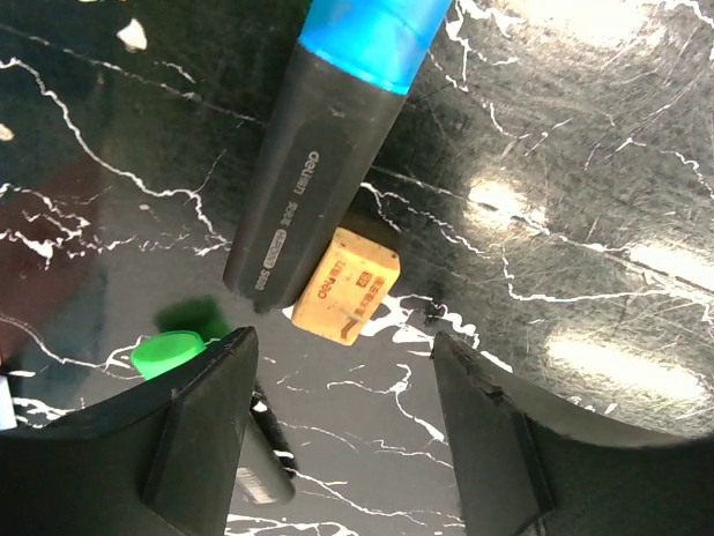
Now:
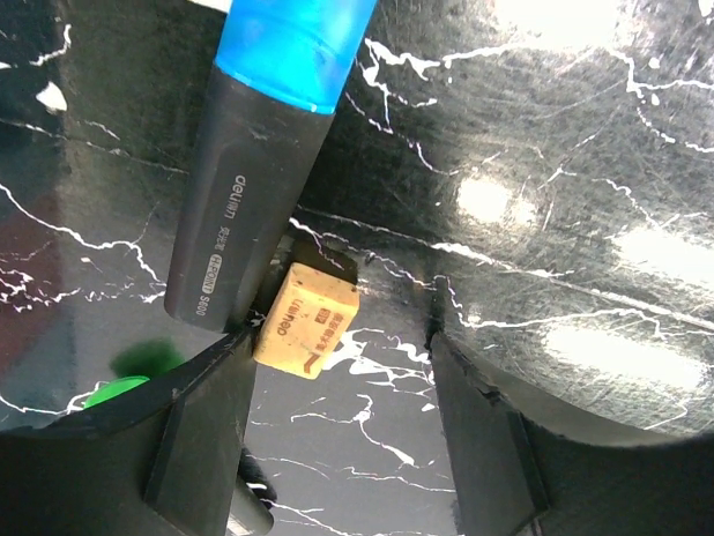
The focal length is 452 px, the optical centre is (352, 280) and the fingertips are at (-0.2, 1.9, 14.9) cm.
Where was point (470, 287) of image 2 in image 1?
[524, 257]
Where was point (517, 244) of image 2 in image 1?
[576, 215]
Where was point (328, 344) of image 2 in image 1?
[367, 309]
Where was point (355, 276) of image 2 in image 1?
[410, 239]
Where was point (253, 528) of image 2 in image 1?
[276, 496]
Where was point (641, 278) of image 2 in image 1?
[697, 259]
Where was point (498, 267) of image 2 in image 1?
[554, 238]
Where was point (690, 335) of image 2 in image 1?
out of view
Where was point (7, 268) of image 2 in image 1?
[66, 212]
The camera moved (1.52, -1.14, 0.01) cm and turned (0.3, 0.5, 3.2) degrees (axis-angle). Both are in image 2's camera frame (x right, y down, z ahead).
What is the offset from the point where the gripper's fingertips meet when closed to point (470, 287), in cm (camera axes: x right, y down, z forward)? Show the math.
Match in image 1: (524, 257)
Lens distortion: small
Without the rotation = (524, 257) rotated by (-0.3, -0.5, -3.2) degrees = (518, 250)
Parallax in x = 518 - 470 = 48 px
Pixels from centre = 518 - 352 = 166 px
Depth = (focal length * move right - pixels from centre * move ahead) / parallax = (452 * 1.52 - 166 * 0.01) / 48 = (687.04 - 1.66) / 48 = 685.38 / 48 = 14.3 cm
Right of the camera = (x - centre x) * depth / focal length = (470 - 352) * 14.3 / 452 = 3.7 cm
Down from the camera = (y - centre y) * depth / focal length = (287 - 280) * 14.3 / 452 = 0.2 cm
Offset = (right, down, depth) - fingertips = (3.7, 0.2, 14.3) - (-0.2, 1.9, 14.9) = (3.9, -1.7, -0.6) cm
Would the fingertips close on that exact spot? maybe
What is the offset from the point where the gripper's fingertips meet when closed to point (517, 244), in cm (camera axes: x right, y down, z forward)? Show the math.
Match in image 1: (576, 215)
Lens distortion: small
Without the rotation = (576, 215) rotated by (-0.3, -0.5, -3.2) degrees = (567, 205)
Parallax in x = 567 - 517 = 50 px
Pixels from centre = 567 - 352 = 215 px
Depth = (focal length * move right - pixels from centre * move ahead) / parallax = (452 * 1.52 - 215 * 0.01) / 50 = (687.04 - 2.15) / 50 = 684.89 / 50 = 13.7 cm
Right of the camera = (x - centre x) * depth / focal length = (517 - 352) * 13.7 / 452 = 5.0 cm
Down from the camera = (y - centre y) * depth / focal length = (244 - 280) * 13.7 / 452 = -1.1 cm
Offset = (right, down, depth) - fingertips = (5.0, -1.1, 13.7) - (-0.2, 1.9, 14.9) = (5.2, -3.0, -1.2) cm
Would the fingertips close on that exact spot? no
